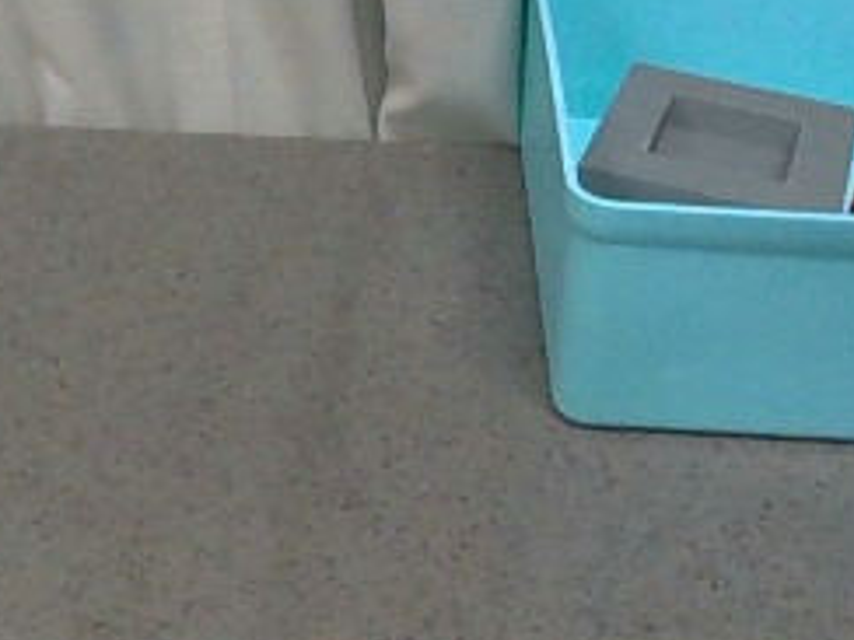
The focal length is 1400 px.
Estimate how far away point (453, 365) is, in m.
0.536
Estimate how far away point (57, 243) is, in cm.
60.1
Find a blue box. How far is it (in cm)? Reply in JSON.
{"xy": [796, 323], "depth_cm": 46.7}
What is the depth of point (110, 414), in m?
0.508
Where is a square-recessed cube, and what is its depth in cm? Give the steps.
Position in the image: (680, 138)
Endpoints: (601, 126), (848, 176)
Size in pixels = √((848 - 601)² + (176 - 126)²) = 252 px
Real size ≈ 8.9 cm
Distance = focal length × real size / size in pixels = 1400 × 8.9 / 252 = 49.4 cm
